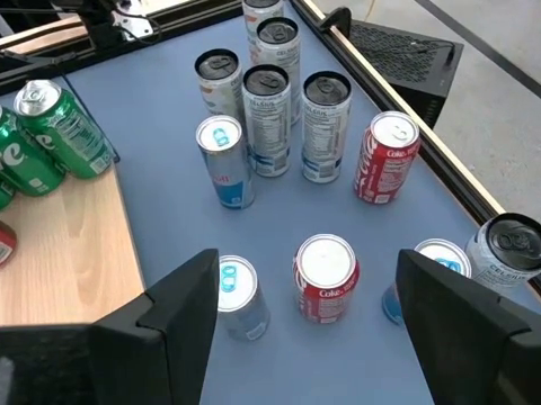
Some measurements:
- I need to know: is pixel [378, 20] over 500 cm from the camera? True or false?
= False
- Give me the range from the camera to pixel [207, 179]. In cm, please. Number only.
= 54.8
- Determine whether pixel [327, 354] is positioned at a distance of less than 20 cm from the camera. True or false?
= False
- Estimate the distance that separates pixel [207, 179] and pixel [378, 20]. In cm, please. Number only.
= 195.5
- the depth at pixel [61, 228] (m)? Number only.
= 0.466
